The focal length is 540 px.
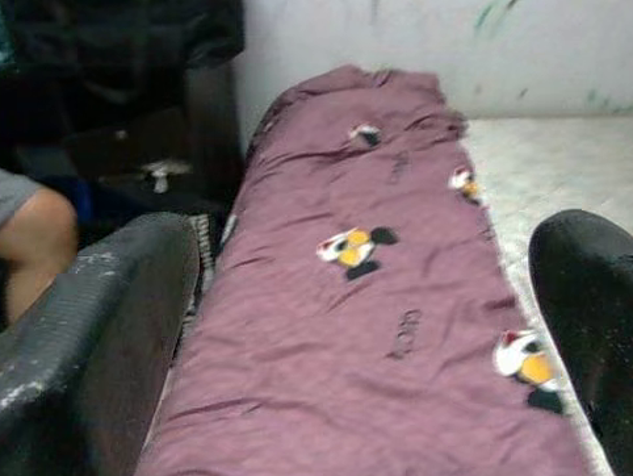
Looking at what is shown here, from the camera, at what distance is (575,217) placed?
94mm

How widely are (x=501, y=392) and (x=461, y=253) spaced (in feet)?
0.903

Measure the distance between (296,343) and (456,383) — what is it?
7.59 inches

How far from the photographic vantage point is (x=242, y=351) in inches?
25.86

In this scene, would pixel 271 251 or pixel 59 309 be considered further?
pixel 271 251

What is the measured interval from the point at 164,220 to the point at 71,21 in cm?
106.1

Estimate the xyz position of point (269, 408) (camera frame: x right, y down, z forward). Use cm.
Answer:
(-4.8, 17.7, 57.1)

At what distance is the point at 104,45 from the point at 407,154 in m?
0.625

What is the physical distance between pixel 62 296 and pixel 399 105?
124.4 centimetres

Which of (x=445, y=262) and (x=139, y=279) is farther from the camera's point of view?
(x=445, y=262)

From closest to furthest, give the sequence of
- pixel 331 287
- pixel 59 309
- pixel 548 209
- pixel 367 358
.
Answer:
pixel 59 309 → pixel 367 358 → pixel 331 287 → pixel 548 209

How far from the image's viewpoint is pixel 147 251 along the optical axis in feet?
0.265

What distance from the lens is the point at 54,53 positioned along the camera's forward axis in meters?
1.014

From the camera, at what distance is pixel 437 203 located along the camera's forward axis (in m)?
0.940

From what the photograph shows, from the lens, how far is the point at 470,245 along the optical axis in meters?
0.825

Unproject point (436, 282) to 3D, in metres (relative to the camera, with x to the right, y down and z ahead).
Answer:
(0.167, 0.061, 0.745)

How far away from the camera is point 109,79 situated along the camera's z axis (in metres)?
1.023

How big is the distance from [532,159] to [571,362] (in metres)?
1.162

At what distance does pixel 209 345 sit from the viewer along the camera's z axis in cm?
68.1

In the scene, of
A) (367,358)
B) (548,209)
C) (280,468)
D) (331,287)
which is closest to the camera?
(280,468)

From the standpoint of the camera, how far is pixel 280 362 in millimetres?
631

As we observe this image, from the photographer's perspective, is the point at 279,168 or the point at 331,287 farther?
the point at 279,168

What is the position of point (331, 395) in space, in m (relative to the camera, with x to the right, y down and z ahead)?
(0.017, 0.166, 0.580)
